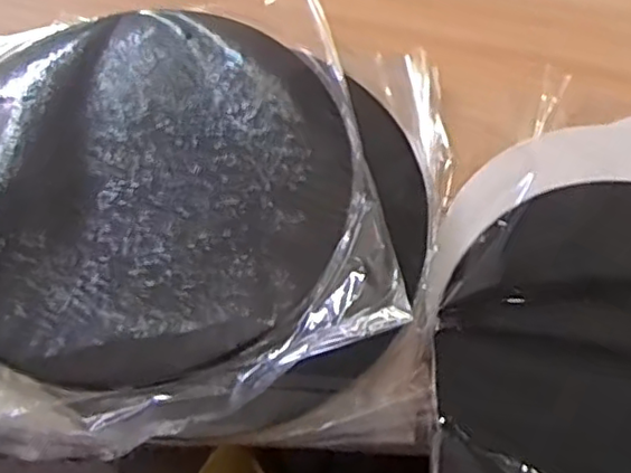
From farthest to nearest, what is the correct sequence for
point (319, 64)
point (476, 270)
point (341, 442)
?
point (319, 64) > point (476, 270) > point (341, 442)

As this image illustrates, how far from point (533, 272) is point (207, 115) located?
0.863 ft

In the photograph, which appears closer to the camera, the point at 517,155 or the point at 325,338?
the point at 325,338

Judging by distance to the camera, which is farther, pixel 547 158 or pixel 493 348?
pixel 547 158

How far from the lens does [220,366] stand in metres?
0.456

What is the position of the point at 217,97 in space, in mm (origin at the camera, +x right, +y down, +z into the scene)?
(-74, -106, 539)

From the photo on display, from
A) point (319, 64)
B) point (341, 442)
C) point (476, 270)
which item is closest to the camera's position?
point (341, 442)

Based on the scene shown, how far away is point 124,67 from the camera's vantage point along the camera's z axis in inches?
21.45

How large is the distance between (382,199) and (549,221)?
12.7 centimetres

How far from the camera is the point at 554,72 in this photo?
1.901 feet

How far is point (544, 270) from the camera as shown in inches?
20.27

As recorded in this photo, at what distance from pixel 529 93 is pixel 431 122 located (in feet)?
0.295

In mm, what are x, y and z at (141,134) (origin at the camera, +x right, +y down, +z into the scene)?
(-126, -76, 524)

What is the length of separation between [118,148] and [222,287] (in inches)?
5.21

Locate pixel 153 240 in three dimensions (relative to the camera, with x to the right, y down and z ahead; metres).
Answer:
(-0.107, 0.001, 0.489)

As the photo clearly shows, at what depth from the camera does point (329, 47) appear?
22.23 inches

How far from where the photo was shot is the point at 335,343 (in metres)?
0.454

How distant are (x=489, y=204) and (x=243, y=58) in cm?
22.0

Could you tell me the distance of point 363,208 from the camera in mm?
499

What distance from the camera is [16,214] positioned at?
48.4cm

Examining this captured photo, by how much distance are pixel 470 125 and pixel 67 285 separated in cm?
31.3

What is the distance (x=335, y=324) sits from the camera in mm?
462

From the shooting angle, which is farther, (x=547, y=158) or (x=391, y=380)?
(x=547, y=158)
